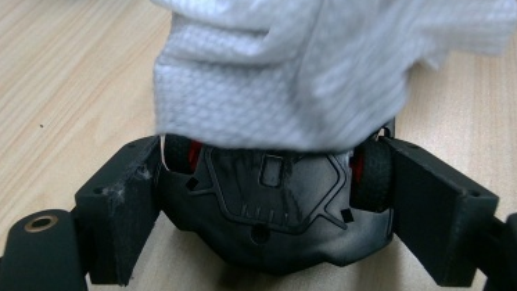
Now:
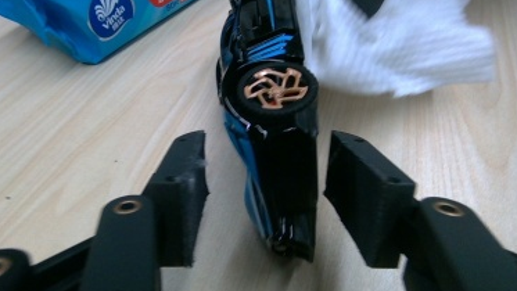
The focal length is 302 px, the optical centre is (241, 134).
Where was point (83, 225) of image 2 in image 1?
hidden
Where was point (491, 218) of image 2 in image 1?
out of view
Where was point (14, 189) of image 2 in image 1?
[46, 116]
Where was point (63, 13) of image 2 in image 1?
out of view
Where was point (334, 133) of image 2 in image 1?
on the gripper
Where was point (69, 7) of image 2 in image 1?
out of view
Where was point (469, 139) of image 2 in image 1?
out of view
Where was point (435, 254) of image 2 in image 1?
on the gripper
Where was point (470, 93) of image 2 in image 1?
out of view
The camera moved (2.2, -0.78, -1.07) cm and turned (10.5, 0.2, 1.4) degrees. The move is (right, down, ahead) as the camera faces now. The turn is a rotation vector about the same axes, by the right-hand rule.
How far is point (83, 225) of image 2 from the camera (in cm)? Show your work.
Match in image 1: hidden, so can't triangulate
Depth by eye ≈ 13.5 cm
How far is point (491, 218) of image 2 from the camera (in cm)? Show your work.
Match in image 1: out of view, so can't triangulate
Depth by eye ≈ 11.4 cm
